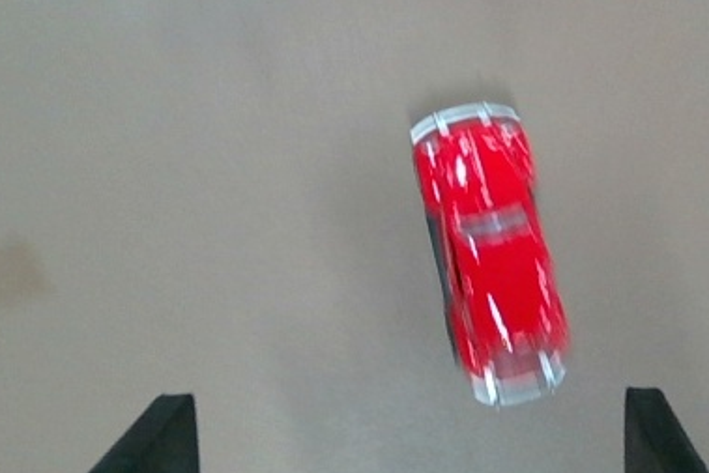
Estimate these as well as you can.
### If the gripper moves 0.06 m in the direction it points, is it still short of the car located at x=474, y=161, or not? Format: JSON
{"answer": true}

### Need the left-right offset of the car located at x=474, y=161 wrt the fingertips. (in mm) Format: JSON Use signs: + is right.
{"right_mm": 15}

